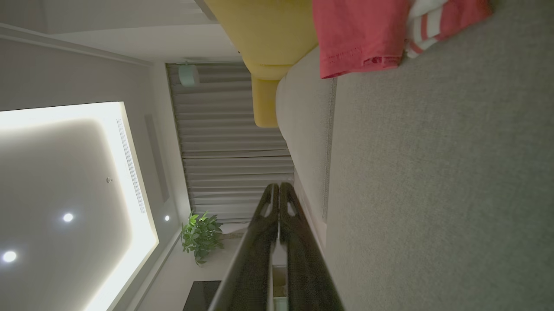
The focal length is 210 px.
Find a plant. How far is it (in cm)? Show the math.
Position in the image: (201, 232)
Edge pixels: (181, 240), (219, 236)
Apparent size = sqrt((219 - 181)**2 + (240 - 236)**2) = 38 px
Actual size ~ 59.5 cm
Depth = focal length * actual size / apparent size = 210 * 59.5 / 38 = 328.8 cm
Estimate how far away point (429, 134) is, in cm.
14.7
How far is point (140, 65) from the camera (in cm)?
298.2
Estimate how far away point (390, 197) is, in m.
0.19
